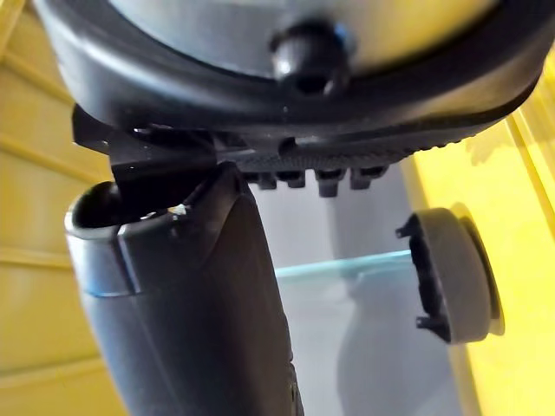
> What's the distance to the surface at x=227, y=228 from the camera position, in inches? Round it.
Around 3 inches
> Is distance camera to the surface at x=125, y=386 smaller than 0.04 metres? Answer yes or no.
No
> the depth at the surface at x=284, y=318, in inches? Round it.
Around 4 inches
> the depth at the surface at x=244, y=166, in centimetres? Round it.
Around 8 centimetres
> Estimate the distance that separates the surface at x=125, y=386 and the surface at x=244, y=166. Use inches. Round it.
Around 3 inches
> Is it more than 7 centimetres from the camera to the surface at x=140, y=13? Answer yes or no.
No
